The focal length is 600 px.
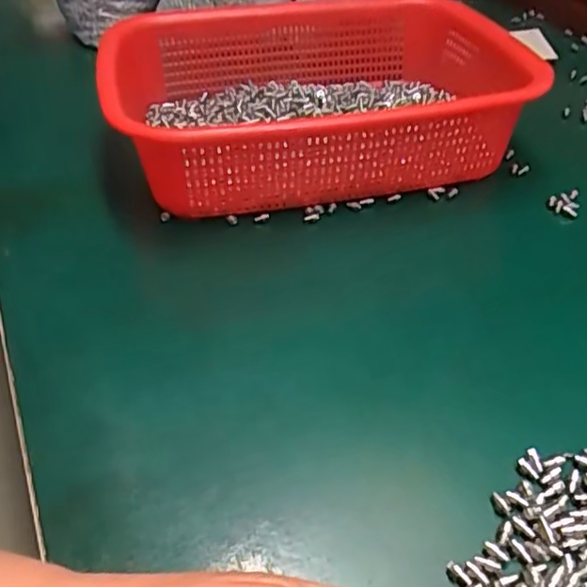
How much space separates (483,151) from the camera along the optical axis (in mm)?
403

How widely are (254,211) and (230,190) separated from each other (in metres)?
0.02

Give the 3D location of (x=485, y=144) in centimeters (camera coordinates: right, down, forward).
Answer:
(12.8, -9.9, 39.8)

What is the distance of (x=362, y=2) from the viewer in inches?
19.56

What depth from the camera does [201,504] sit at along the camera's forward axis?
248 millimetres

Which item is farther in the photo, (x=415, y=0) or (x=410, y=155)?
(x=415, y=0)

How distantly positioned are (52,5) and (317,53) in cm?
54.8

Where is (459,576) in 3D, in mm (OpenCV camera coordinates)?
(61, 103, 220)

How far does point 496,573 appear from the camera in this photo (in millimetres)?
221

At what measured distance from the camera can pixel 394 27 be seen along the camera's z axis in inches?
20.10

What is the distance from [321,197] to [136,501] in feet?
0.73

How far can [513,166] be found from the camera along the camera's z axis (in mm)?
430

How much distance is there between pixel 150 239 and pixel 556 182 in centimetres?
28.0

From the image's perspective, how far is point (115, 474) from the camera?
257 millimetres

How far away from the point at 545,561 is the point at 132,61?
1.372 ft

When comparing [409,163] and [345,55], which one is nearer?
[409,163]

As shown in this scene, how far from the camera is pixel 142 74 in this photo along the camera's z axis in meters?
0.47

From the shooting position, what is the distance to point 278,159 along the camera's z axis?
14.21 inches

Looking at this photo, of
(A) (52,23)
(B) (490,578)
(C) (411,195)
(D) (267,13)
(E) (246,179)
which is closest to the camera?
(B) (490,578)

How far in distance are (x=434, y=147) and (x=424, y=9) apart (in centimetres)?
19.1

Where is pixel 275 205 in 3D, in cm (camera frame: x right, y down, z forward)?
(-1.2, -5.7, 39.2)

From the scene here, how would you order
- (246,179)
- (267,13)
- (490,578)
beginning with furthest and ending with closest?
1. (267,13)
2. (246,179)
3. (490,578)

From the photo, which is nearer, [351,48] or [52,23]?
[351,48]
